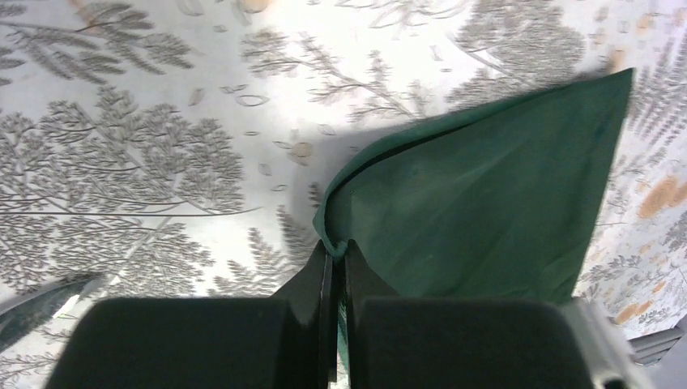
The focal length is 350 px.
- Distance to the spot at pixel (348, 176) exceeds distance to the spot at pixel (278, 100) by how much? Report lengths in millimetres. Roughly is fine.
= 30
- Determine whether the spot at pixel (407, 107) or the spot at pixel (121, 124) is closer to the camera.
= spot at pixel (121, 124)
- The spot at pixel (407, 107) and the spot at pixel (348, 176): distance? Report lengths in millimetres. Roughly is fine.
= 45
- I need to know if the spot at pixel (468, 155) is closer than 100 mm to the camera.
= Nope
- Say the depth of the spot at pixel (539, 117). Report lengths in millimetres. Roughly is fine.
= 204
